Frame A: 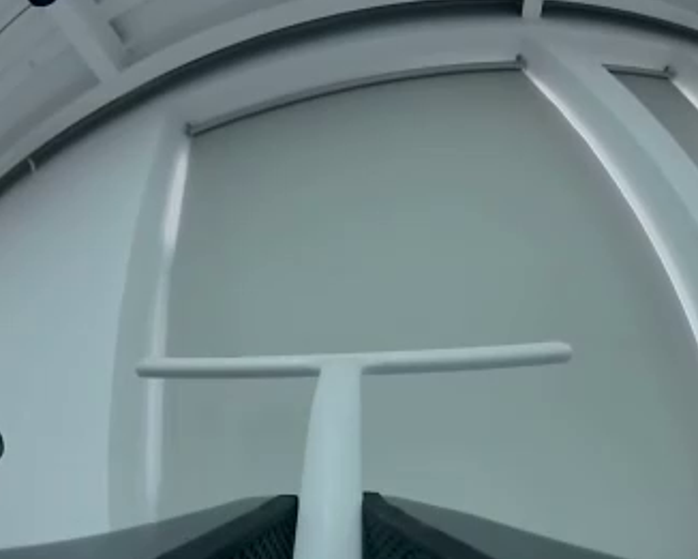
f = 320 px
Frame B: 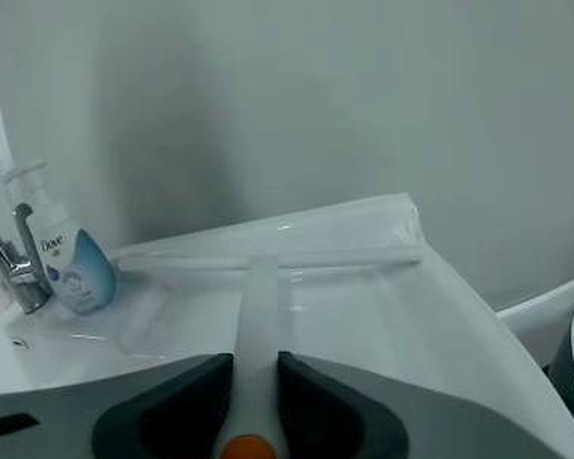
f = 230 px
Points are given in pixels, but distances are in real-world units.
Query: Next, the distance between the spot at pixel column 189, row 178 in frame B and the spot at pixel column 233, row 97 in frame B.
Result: 13.6 centimeters.
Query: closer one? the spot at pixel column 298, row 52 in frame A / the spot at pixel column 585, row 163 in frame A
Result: The spot at pixel column 585, row 163 in frame A.
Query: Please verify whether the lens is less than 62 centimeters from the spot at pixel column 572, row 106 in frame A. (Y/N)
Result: N.
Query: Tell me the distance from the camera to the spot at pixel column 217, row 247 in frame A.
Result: 98.5 centimeters.
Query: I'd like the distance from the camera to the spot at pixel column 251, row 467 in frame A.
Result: 62.8 centimeters.
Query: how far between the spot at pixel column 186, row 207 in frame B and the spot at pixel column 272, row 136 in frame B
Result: 17.4 centimeters.
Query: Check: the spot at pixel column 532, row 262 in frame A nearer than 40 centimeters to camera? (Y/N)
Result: N.
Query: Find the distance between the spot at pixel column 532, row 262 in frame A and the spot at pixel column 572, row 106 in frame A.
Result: 78.0 centimeters.
